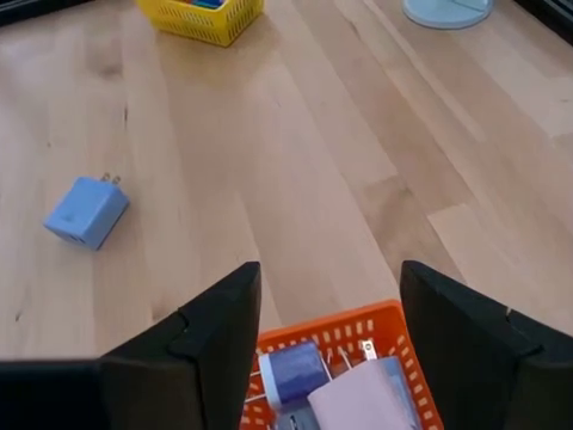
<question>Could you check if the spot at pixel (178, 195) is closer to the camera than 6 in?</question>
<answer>nope</answer>
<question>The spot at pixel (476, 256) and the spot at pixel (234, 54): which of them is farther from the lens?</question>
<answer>spot at pixel (234, 54)</answer>
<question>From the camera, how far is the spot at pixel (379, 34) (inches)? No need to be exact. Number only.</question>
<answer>18</answer>
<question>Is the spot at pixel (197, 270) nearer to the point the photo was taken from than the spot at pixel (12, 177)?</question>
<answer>yep</answer>
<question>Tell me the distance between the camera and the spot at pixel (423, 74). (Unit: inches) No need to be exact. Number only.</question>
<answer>16</answer>
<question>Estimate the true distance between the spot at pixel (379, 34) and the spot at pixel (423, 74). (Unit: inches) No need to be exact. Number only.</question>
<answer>4</answer>
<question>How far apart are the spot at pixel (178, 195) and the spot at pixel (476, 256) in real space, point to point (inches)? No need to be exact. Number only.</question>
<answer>10</answer>
